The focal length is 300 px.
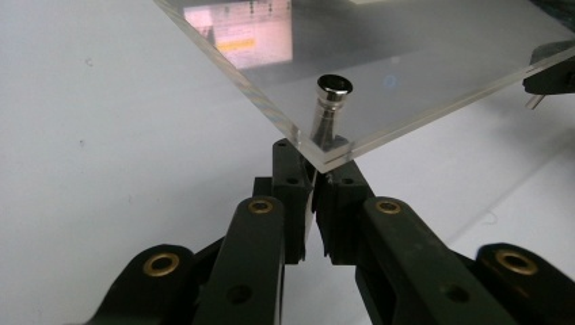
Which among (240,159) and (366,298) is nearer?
(366,298)

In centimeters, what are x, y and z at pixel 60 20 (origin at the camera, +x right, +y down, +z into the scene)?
(-12.9, -8.1, 16.6)

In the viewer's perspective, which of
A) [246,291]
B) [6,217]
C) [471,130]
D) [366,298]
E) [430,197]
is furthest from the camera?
[471,130]

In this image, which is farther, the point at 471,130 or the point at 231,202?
the point at 471,130

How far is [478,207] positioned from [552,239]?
5.1 centimetres

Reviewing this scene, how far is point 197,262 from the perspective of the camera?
62mm

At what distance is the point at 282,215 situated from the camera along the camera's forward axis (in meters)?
0.071

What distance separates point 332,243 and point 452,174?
0.451 ft

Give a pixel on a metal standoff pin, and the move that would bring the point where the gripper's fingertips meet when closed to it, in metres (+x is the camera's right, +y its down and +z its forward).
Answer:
(331, 113), offset (0.004, -0.023, -0.021)

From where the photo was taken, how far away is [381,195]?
161 mm

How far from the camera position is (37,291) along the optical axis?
9.9cm

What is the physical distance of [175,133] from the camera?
0.148 meters

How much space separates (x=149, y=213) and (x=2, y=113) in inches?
3.19

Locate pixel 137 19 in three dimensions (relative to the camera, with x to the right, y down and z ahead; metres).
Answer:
(-0.095, -0.090, 0.184)

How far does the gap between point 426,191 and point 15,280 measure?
189 millimetres

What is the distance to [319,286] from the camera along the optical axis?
0.125 m

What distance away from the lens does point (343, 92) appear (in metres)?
0.090

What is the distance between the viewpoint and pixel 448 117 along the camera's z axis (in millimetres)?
218
